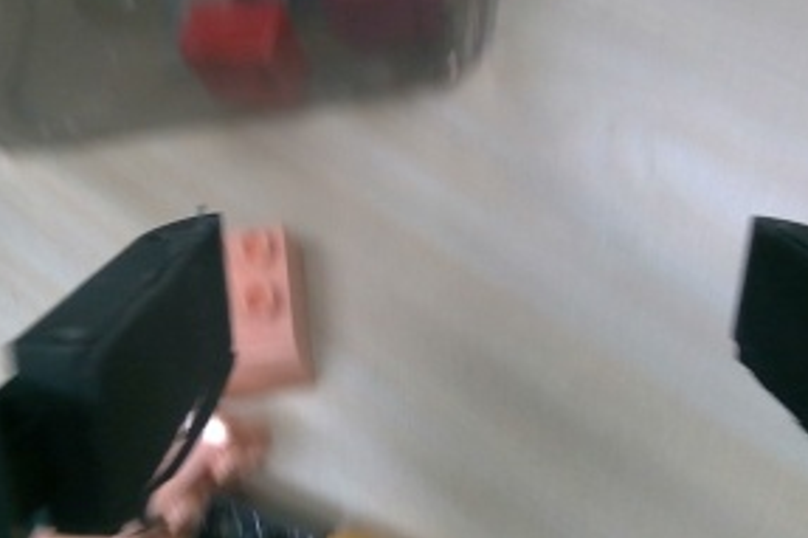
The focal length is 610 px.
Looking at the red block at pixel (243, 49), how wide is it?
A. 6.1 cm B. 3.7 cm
B.
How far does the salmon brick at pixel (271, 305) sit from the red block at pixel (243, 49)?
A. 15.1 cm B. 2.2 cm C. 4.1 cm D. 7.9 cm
D.
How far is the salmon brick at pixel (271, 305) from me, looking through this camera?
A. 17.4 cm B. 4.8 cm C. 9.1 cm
A.
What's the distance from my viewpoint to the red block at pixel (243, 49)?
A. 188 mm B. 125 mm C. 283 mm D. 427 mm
A.
